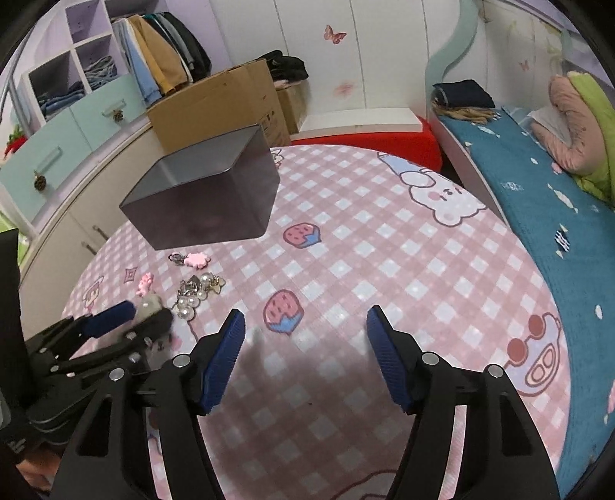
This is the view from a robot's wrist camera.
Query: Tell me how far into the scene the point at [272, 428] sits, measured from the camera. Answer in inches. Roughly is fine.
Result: around 4 inches
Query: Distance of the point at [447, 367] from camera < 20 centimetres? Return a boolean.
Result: true
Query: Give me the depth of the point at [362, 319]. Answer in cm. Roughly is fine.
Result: around 14 centimetres
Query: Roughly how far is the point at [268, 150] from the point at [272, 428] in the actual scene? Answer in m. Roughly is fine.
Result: around 0.23 metres
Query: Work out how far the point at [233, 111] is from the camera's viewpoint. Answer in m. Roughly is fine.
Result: around 0.67 metres
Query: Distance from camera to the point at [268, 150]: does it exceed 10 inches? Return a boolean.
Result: false
